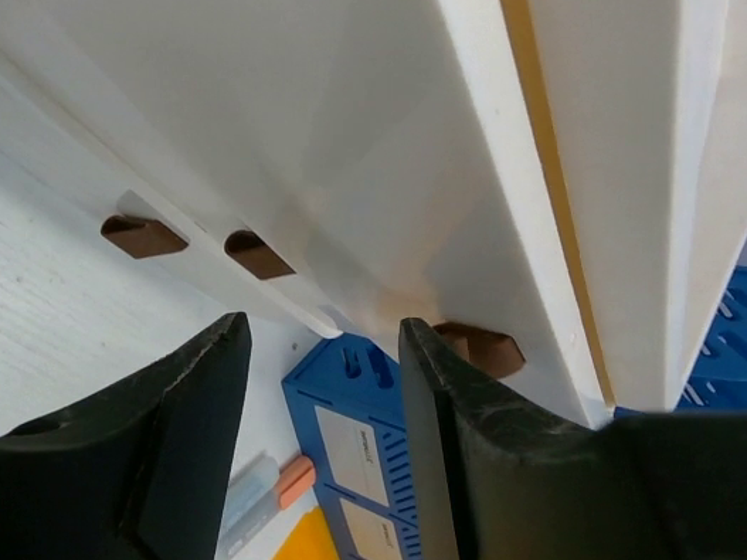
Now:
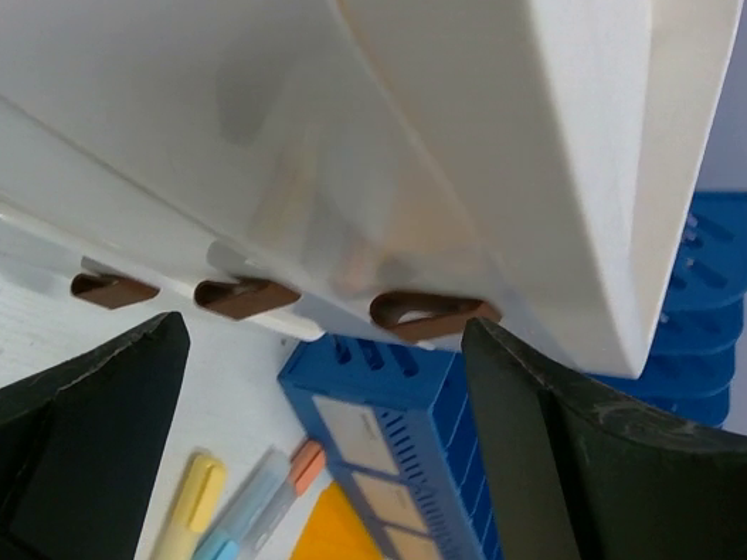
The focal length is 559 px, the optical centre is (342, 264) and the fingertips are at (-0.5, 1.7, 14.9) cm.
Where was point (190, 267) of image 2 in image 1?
[227, 219]
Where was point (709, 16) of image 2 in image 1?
out of view
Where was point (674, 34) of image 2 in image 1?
[738, 88]
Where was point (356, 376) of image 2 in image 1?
[364, 391]
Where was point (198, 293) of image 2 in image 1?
[229, 242]
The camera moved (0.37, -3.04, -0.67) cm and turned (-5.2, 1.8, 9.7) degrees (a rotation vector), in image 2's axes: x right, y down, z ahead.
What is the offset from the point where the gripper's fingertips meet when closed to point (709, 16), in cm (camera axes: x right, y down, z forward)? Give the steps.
Match in image 1: out of view, so can't triangulate
Estimated depth ≈ 26.8 cm
Right of the camera ≈ 17.9 cm
Down from the camera ≈ -12.1 cm
Offset = (right, down, depth) - fingertips = (17.9, -12.1, 26.8) - (-0.5, 1.7, 14.9) = (18.4, -13.8, 11.9) cm
Between the fingers? no
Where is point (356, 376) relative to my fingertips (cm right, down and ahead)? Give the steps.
Match in image 1: (364, 391)
Lens distortion: small
With the camera's turn undone = (364, 391) rotated by (5.2, -1.8, -9.7) degrees = (363, 335)
Shift in y = 335 - 376 = -41 px
Pixels from centre = 335 - 264 = 71 px
Depth = (focal length · move down - pixels from centre · move ahead) / shift = (559 · (-3.04) - 71 · (-0.67)) / (-41) = (-1699.36 - (-47.57)) / (-41) = -1651.79 / (-41) = 40.3 cm
Right of the camera = (x - centre x) · depth / focal length = (356 - 342) · 40.3 / 559 = 1.0 cm
Down from the camera = (y - centre y) · depth / focal length = (376 - 264) · 40.3 / 559 = 8.1 cm
Offset = (right, down, depth) - fingertips = (1.0, 8.1, 40.3) - (-0.5, 1.7, 14.9) = (1.5, 6.4, 25.4) cm
Between the fingers? no
